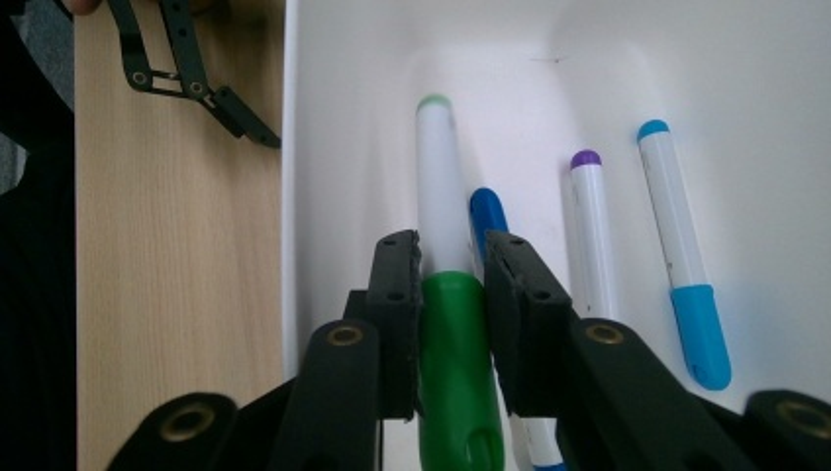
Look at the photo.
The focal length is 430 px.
- What is the longest measurement of the marker near 694,299? Use a full sentence.
- The longest side of the marker near 694,299 is approximately 132 millimeters.
- What's the range from the camera to the marker near 694,299? Use a full sentence.
- In this image, the depth of the marker near 694,299 is roughly 197 millimeters.
